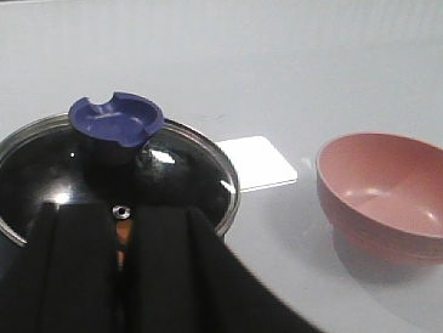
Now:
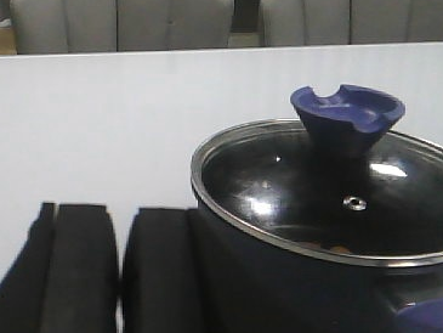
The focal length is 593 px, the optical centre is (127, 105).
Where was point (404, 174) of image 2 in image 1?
[167, 164]
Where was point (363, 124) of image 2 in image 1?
[130, 136]
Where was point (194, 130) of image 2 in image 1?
out of view
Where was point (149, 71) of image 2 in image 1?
out of view
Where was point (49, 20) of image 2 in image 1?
out of view
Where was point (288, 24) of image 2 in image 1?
out of view
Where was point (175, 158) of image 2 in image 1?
out of view
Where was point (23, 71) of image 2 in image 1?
out of view
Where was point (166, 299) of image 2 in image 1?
on the gripper
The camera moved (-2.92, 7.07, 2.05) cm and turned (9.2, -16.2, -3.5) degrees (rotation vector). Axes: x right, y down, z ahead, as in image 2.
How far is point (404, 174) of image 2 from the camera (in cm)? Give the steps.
In image 1: (167, 164)
Lens distortion: small
Corrected for the turn = (167, 164) rotated by (-9.2, 16.2, 3.5) degrees = (341, 278)
Shift in y = 278 - 174 = 104 px
Pixels from centre = 278 - 105 = 173 px
Depth = (focal length · move down - pixels from centre · move ahead) / shift = (593 · 7.07 - 173 · 2.05) / 104 = (4192.51 - 354.65) / 104 = 3837.86 / 104 = 36.9 cm
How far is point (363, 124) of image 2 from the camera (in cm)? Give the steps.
In image 1: (130, 136)
Lens distortion: small
Corrected for the turn = (130, 136) rotated by (-9.2, 16.2, 3.5) degrees = (300, 243)
Shift in y = 243 - 124 = 119 px
Pixels from centre = 243 - 105 = 138 px
Depth = (focal length · move down - pixels from centre · move ahead) / shift = (593 · 7.07 - 138 · 2.05) / 119 = (4192.51 - 282.9) / 119 = 3909.61 / 119 = 32.9 cm
